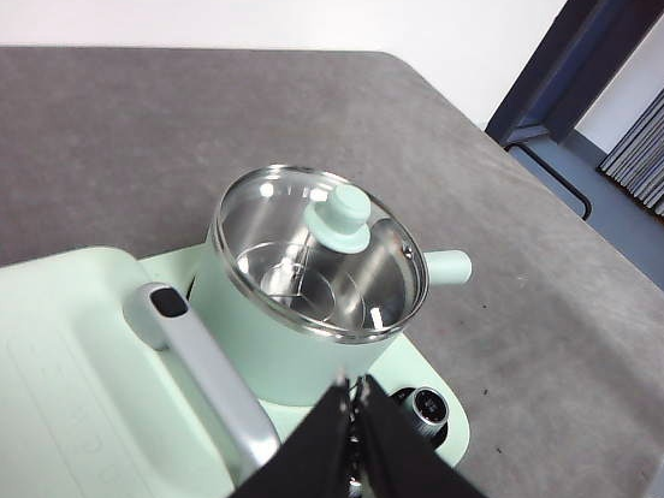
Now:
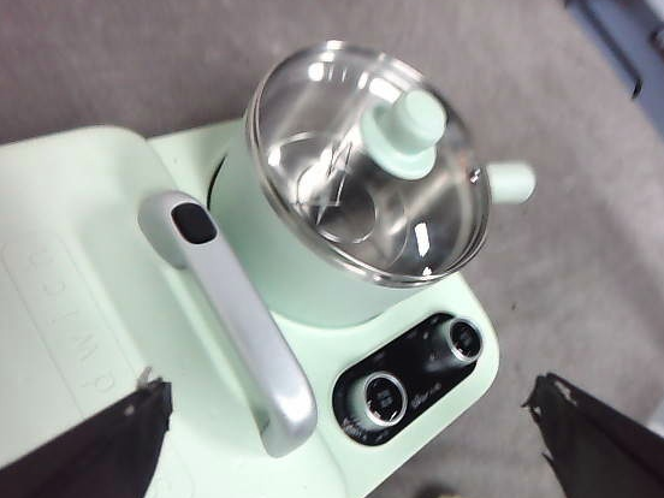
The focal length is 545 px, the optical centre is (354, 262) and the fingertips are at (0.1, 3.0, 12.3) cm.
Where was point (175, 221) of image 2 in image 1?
[153, 302]
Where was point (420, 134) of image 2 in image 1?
[351, 214]
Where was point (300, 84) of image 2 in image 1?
[255, 201]
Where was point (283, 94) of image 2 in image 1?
[242, 209]
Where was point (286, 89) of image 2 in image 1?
[244, 205]
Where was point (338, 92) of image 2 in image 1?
[287, 204]
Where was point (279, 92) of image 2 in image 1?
[238, 207]
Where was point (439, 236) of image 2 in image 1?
[390, 310]
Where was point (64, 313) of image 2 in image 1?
[59, 389]
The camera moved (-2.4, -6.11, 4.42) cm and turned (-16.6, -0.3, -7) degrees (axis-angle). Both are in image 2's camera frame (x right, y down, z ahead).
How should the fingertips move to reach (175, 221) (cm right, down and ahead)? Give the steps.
In image 1: (153, 302)
Lens distortion: small
Without the rotation = (153, 302) rotated by (16.6, 0.3, 7) degrees = (157, 117)
Parallax in y = 117 − 221 = -104 px
Pixels from centre = 117 − 262 = -145 px
Depth = (focal length × move down − pixels from centre × move ahead) / parallax = (545 × (-6.11) − (-145) × 4.42) / (-104) = (-3329.95 − (-640.9)) / (-104) = -2689.05 / (-104) = 25.9 cm
Right of the camera = (x − centre x) × depth / focal length = (175 − 354) × 25.9 / 545 = -8.5 cm
Down from the camera = (y − centre y) × depth / focal length = (221 − 262) × 25.9 / 545 = -1.9 cm
Offset = (right, down, depth) − fingertips = (-8.5, -1.9, 25.9) − (0.1, 3.0, 12.3) = (-8.6, -4.9, 13.6) cm
Between the fingers? no
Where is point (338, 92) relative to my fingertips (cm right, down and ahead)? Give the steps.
In image 1: (287, 204)
Lens distortion: small
Without the rotation = (287, 204) rotated by (16.6, 0.3, 7) degrees = (303, 26)
Parallax in y = 26 − 92 = -66 px
Pixels from centre = 26 − 262 = -236 px
Depth = (focal length × move down − pixels from centre × move ahead) / parallax = (545 × (-6.11) − (-236) × 4.42) / (-66) = (-3329.95 − (-1043.12)) / (-66) = -2286.83 / (-66) = 34.6 cm
Right of the camera = (x − centre x) × depth / focal length = (338 − 354) × 34.6 / 545 = -1.0 cm
Down from the camera = (y − centre y) × depth / focal length = (92 − 262) × 34.6 / 545 = -10.8 cm
Offset = (right, down, depth) − fingertips = (-1.0, -10.8, 34.6) − (0.1, 3.0, 12.3) = (-1.1, -13.8, 22.3) cm
Between the fingers? no
